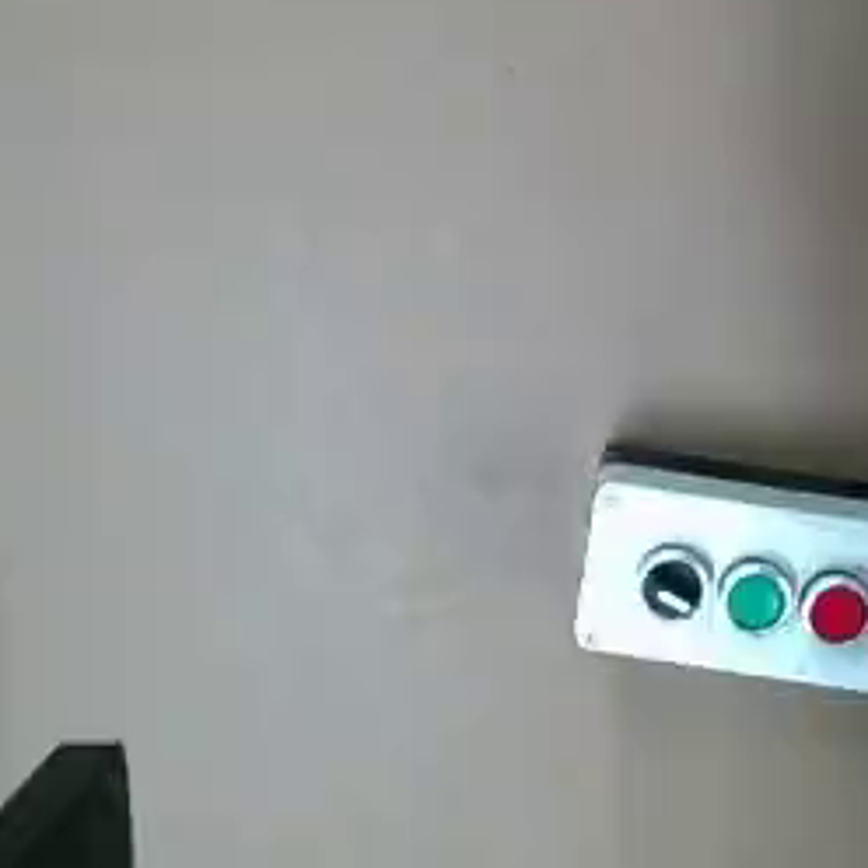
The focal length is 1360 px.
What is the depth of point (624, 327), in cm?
59.9
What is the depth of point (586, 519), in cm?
61.3
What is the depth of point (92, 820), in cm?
13.2
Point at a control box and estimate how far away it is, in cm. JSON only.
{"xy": [733, 572], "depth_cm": 53.9}
